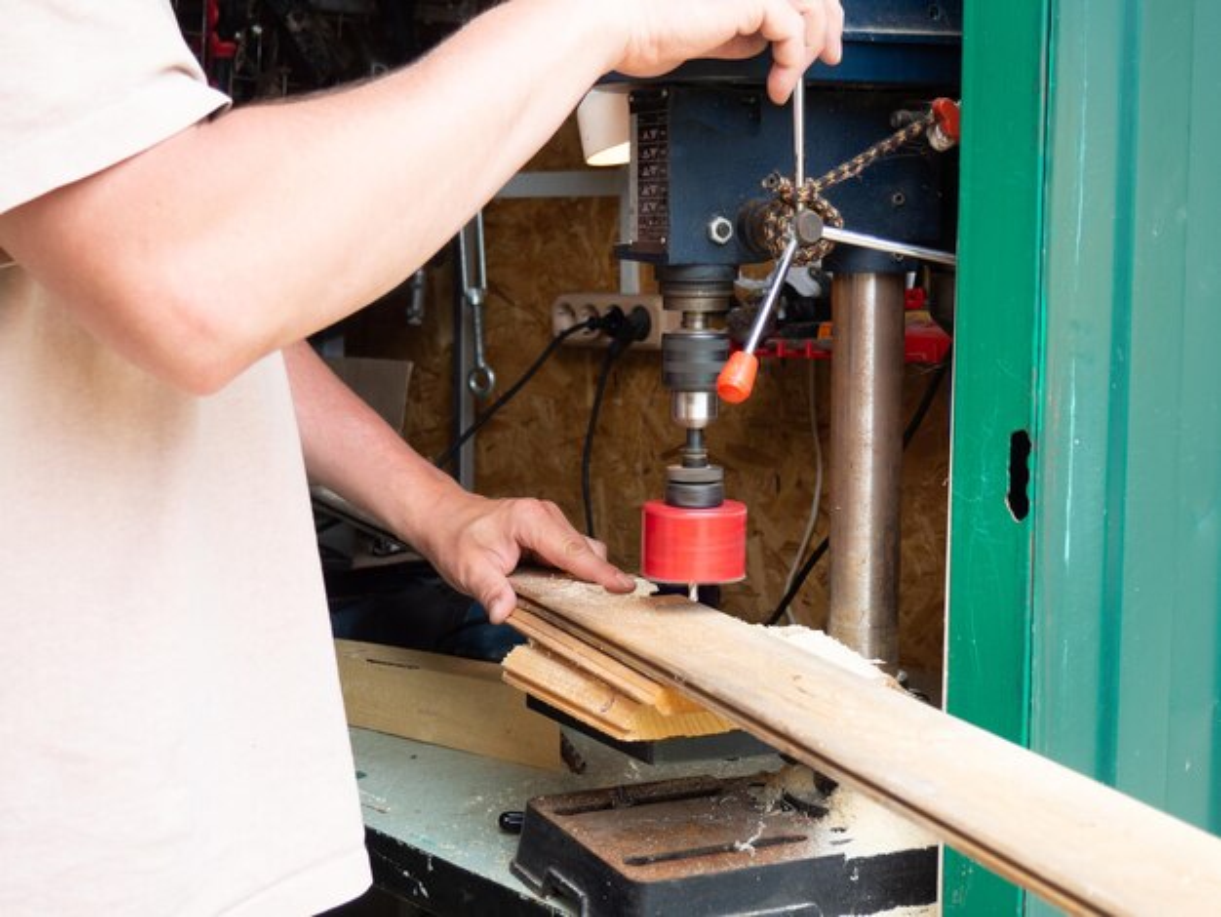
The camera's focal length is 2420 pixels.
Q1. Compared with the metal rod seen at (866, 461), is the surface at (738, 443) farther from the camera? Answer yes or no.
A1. yes

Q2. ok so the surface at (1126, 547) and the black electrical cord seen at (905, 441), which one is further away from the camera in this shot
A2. black electrical cord seen at (905, 441)

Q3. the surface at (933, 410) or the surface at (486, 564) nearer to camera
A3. surface at (486, 564)

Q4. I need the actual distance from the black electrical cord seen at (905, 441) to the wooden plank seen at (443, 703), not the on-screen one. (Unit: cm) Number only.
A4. 54

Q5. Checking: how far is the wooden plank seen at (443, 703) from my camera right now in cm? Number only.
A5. 222

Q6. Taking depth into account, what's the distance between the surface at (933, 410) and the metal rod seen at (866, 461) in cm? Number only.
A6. 55

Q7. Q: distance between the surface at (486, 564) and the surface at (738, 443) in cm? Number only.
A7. 82

